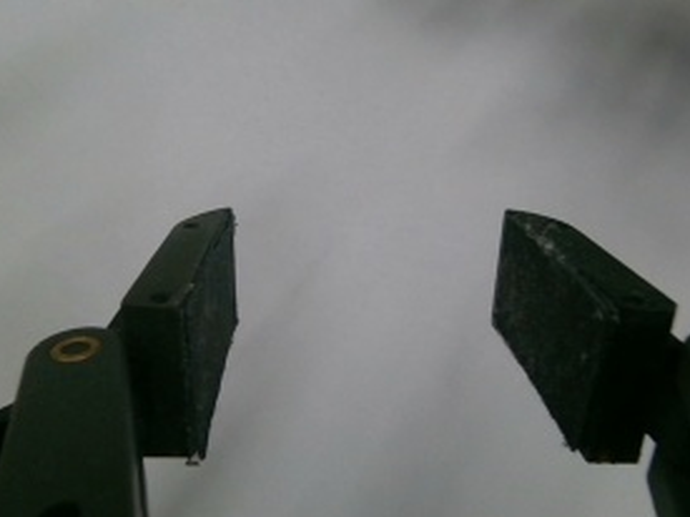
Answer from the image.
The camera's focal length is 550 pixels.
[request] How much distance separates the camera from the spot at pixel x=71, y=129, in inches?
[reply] Around 6.4 in.
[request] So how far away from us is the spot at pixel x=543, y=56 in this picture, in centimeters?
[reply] The camera is 24.1 cm from the spot at pixel x=543, y=56.
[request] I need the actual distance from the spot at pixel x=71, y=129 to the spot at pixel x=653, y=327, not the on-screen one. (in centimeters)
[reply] That's roughly 16.2 cm.
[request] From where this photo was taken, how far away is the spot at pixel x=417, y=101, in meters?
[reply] Somewhere near 0.210 m.
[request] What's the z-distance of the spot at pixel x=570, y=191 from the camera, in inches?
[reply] The spot at pixel x=570, y=191 sits about 8.6 in away.
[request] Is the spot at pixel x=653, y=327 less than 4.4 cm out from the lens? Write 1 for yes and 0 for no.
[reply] 0
